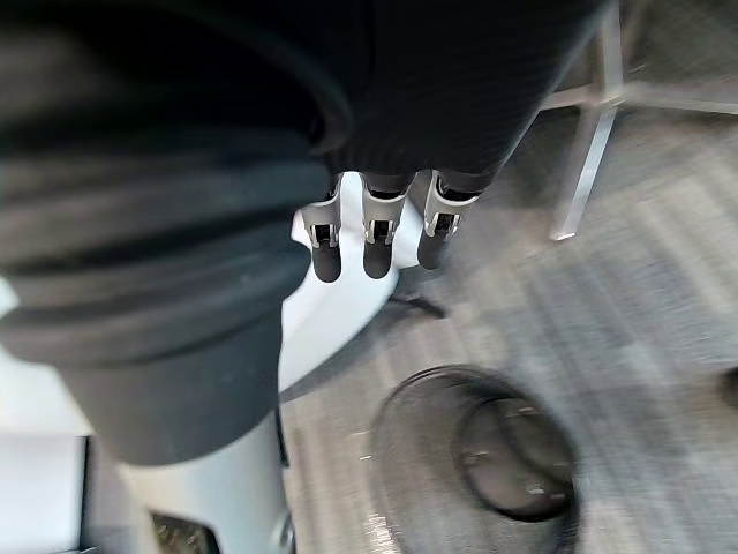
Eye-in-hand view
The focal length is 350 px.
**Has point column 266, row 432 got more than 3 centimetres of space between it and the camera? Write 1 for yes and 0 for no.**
1

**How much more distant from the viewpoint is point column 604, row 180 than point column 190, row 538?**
49.3 centimetres

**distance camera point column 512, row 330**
60.1 centimetres

